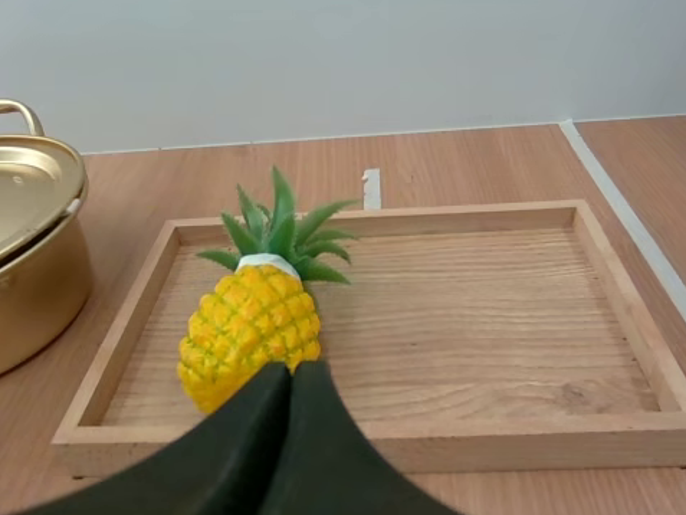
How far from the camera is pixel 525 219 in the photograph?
1.100ft

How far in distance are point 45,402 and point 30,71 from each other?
0.30m

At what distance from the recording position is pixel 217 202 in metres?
0.42

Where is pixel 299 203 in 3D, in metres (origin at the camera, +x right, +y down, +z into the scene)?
(-0.031, -0.039, 0.406)

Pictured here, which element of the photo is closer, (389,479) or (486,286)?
(389,479)

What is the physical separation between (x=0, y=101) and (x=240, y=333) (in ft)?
0.89

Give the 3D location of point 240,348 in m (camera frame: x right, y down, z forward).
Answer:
(-0.038, 0.034, 0.210)

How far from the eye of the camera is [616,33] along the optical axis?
41.3cm

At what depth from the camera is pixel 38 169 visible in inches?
13.19

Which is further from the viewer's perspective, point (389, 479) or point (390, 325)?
point (390, 325)

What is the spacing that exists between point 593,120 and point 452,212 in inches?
8.39

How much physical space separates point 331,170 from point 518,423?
269mm

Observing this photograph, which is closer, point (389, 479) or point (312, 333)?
point (389, 479)

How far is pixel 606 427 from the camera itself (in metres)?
0.21

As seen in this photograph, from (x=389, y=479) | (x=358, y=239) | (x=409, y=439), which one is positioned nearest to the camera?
(x=389, y=479)

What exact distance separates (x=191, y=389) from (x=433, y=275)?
15.0 centimetres

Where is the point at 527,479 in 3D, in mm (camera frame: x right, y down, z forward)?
(74, 90, 225)

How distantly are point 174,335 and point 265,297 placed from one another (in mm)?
95

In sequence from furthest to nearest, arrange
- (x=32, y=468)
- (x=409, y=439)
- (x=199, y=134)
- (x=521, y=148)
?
(x=199, y=134)
(x=521, y=148)
(x=32, y=468)
(x=409, y=439)

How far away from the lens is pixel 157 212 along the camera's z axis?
1.360ft

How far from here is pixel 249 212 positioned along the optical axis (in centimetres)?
28.9

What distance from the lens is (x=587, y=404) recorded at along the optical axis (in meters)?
0.24

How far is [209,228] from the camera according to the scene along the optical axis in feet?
1.16
